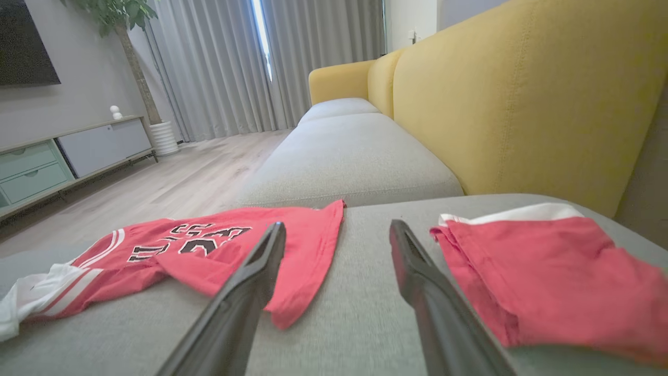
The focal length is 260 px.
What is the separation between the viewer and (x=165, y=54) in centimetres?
319.4

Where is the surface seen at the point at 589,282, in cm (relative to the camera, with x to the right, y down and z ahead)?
(20.4, 5.8, 19.7)

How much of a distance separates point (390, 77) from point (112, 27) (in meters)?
2.958

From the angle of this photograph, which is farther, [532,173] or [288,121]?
[288,121]

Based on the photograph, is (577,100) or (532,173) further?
(532,173)

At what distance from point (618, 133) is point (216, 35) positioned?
12.730 feet

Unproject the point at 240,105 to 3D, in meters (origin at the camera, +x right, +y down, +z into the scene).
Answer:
(-1.269, -1.402, 3.480)

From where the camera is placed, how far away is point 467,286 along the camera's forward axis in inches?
8.49

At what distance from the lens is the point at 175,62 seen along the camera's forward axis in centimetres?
323.9

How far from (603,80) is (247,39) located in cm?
364.2

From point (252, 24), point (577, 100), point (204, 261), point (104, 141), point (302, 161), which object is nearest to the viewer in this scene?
point (204, 261)

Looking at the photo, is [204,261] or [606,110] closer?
[204,261]

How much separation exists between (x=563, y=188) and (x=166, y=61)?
13.794ft

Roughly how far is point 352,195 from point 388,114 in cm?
118.6

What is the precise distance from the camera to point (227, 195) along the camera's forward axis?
160.8 centimetres

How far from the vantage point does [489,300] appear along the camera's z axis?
20.2 centimetres

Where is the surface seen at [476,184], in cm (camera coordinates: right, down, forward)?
(32.1, -5.5, 57.9)

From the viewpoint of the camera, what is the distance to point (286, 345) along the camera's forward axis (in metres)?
0.205

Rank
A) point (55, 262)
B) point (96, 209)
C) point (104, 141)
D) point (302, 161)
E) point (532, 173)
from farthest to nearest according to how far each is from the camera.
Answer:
1. point (104, 141)
2. point (96, 209)
3. point (302, 161)
4. point (532, 173)
5. point (55, 262)

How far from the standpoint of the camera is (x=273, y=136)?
319.4 cm

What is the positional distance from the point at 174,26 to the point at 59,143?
7.224 feet

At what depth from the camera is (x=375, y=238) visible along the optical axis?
0.326 metres

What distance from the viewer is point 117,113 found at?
2.499 meters
